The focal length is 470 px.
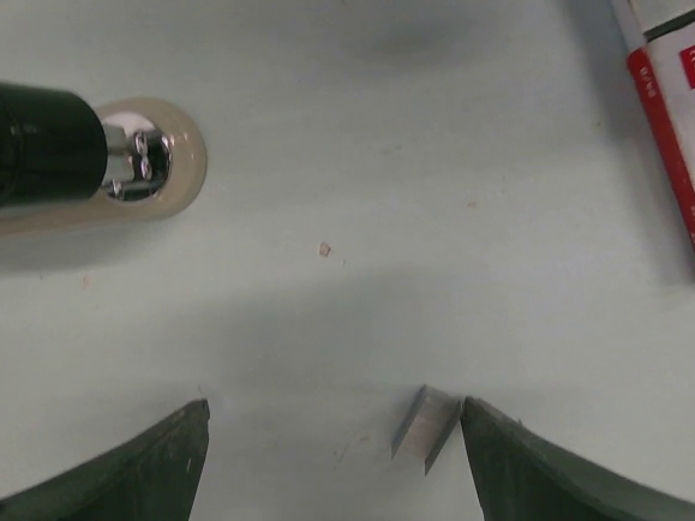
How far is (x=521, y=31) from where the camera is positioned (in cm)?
13.0

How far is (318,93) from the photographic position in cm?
14.3

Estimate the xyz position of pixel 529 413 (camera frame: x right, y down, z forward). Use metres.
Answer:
(0.036, 0.030, 0.093)

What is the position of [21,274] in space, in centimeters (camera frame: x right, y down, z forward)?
(-12.7, 0.5, 17.7)

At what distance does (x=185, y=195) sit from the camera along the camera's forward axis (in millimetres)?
155

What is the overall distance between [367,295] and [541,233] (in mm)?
58

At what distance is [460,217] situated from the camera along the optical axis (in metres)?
0.147

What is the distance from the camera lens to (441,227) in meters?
0.149

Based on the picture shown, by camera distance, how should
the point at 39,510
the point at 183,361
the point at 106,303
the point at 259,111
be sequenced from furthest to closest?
the point at 106,303 > the point at 259,111 > the point at 183,361 > the point at 39,510

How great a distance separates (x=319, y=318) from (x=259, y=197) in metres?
0.046

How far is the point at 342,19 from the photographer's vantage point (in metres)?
0.136

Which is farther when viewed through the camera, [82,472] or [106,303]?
[106,303]

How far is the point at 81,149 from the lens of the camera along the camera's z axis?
105 millimetres

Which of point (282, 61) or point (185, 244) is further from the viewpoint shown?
point (185, 244)

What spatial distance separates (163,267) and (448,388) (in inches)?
4.34

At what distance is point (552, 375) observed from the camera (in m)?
0.096

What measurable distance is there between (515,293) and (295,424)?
0.094 meters

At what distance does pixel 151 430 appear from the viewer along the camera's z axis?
0.335ft

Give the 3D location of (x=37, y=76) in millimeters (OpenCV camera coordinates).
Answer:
(-103, -61, 153)

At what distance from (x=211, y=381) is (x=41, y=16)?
0.136 meters

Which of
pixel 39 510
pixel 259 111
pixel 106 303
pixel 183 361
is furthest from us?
pixel 106 303

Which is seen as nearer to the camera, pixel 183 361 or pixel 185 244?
pixel 183 361

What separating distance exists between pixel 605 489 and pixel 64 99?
0.133m
